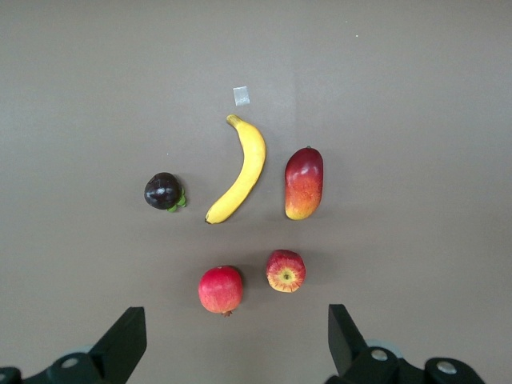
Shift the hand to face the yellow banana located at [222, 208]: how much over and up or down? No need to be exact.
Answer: Left 5 cm / up 1 cm.
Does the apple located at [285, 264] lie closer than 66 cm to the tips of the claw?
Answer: Yes.
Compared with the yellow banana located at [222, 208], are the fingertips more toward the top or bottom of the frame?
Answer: Bottom.
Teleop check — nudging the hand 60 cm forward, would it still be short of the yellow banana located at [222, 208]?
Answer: No.
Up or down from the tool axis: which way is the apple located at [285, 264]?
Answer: Down.
